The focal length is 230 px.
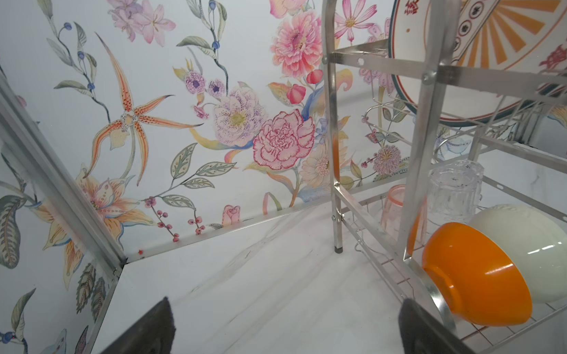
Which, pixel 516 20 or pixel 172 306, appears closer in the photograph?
pixel 516 20

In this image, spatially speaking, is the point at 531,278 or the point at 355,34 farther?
the point at 355,34

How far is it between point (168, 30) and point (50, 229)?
0.39m

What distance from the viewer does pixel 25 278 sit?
0.36 m

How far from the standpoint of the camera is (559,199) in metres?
0.48

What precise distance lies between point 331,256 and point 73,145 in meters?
0.52

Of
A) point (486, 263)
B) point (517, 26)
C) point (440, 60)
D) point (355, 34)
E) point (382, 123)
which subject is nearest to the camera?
point (440, 60)

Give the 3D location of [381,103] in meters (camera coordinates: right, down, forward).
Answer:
(0.248, -0.174, 0.586)

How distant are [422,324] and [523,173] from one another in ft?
2.42

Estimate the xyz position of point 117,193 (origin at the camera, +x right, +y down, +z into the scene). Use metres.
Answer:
(-0.351, 0.032, 0.494)

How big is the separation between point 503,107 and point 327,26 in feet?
0.62

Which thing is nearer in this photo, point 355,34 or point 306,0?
point 306,0

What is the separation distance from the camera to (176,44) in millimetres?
416

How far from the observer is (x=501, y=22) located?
0.20 metres

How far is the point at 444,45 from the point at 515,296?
241 millimetres

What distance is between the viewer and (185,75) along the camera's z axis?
1.444 ft

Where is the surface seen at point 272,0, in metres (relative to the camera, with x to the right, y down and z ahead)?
(-0.019, -0.301, 0.429)

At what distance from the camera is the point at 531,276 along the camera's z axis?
24.4 cm

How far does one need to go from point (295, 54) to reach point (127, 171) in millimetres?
412

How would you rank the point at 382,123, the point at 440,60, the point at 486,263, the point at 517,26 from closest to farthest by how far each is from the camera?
the point at 440,60
the point at 517,26
the point at 486,263
the point at 382,123

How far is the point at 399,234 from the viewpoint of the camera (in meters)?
0.24

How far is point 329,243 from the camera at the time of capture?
478 mm

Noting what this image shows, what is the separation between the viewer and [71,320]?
1.357 feet
